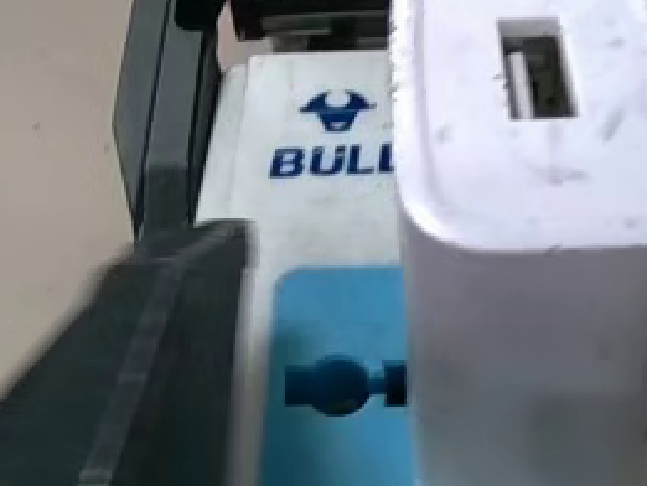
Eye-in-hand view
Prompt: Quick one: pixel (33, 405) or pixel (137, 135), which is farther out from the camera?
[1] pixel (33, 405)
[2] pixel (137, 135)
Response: 2

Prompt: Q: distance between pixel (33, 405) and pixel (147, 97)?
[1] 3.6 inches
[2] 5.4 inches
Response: 1

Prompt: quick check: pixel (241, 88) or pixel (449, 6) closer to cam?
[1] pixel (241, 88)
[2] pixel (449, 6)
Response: 2

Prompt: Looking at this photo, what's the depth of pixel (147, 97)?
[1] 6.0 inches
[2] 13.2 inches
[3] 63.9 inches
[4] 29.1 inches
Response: 1

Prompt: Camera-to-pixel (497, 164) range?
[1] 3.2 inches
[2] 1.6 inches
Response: 1

